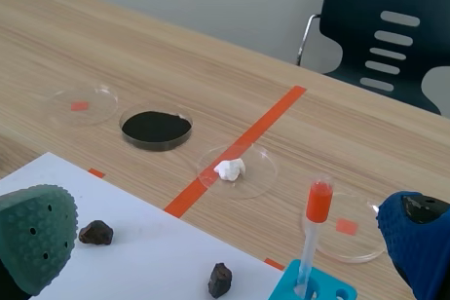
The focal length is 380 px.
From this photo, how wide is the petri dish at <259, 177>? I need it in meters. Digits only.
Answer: 0.091
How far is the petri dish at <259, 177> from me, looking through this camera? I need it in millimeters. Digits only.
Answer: 437
